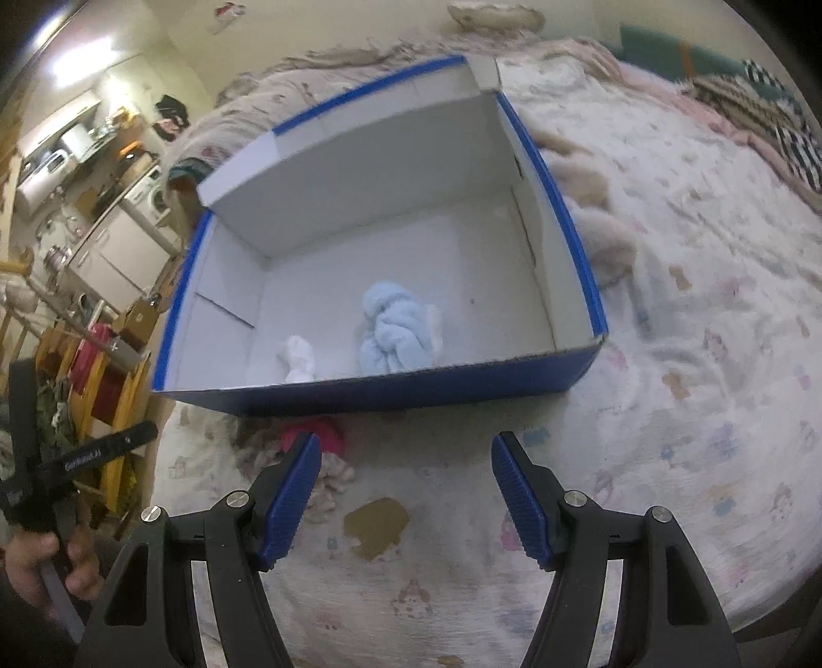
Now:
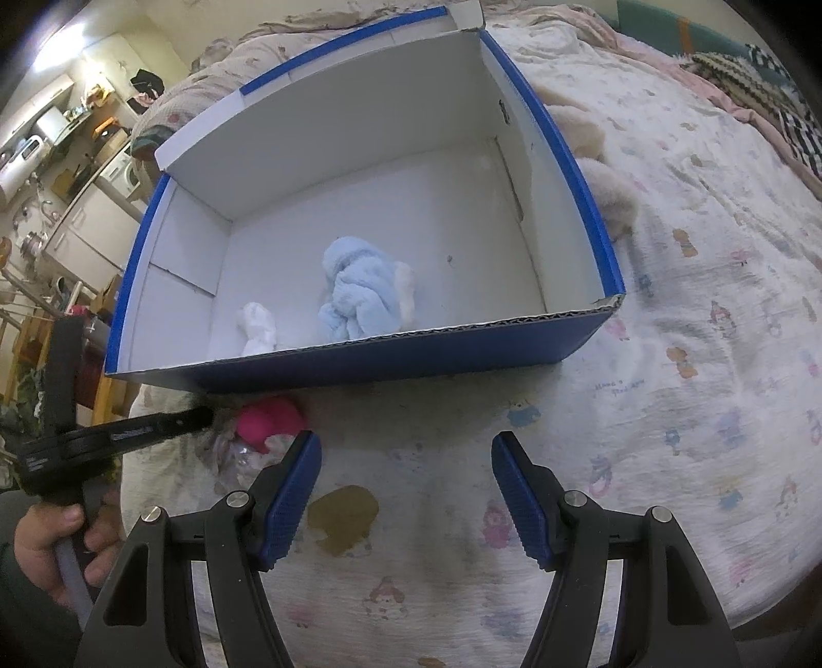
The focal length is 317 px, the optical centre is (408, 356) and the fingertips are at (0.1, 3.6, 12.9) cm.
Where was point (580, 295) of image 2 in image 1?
[579, 333]
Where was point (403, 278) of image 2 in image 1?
[433, 319]
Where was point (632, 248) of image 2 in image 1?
[632, 287]
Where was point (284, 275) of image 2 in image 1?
[323, 312]
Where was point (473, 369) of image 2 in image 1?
[492, 397]
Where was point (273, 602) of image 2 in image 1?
[303, 605]
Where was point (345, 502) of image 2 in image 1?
[377, 513]
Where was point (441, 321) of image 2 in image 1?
[466, 357]
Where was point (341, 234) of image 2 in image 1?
[378, 278]
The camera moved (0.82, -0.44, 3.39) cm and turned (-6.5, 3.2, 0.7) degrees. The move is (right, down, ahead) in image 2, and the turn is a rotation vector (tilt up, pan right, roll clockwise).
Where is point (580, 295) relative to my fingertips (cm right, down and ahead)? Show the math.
Same point in image 1: (579, 333)
Lens distortion: noticeable, but triangulation still works here
Corrected for the turn = (579, 333) rotated by (6.5, -3.2, -0.7) degrees = (559, 296)
Shift in x = 559 - 580 = -21 px
Pixels from centre = 559 - 408 = 151 px
Depth = (focal length * move right - pixels from centre * move ahead) / shift = (317 * 0.82 - 151 * 3.39) / (-21) = (259.94 - 511.89) / (-21) = -251.95 / (-21) = 12.0 cm
Right of the camera ~ 7.4 cm
Down from the camera ~ -2.7 cm
From the fingertips = (right, down, depth) - fingertips = (7.4, -2.7, 12.0) - (0.1, 3.6, 12.9) = (7.3, -6.3, -0.9) cm
Would closing now pinch that exact spot? no
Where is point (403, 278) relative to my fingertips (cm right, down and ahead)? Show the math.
Same point in image 1: (433, 319)
Lens distortion: small
Corrected for the turn = (433, 319) rotated by (6.5, -3.2, -0.7) degrees = (415, 282)
Shift in x = 415 - 403 = 12 px
Pixels from centre = 415 - 408 = 7 px
Depth = (focal length * move right - pixels from centre * move ahead) / shift = (317 * 0.82 - 7 * 3.39) / 12 = (259.94 - 23.73) / 12 = 236.21 / 12 = 19.7 cm
Right of the camera ~ -0.4 cm
Down from the camera ~ -5.0 cm
From the fingertips = (right, down, depth) - fingertips = (-0.4, -5.0, 19.7) - (0.1, 3.6, 12.9) = (-0.5, -8.6, 6.8) cm
Would closing now pinch that exact spot? no
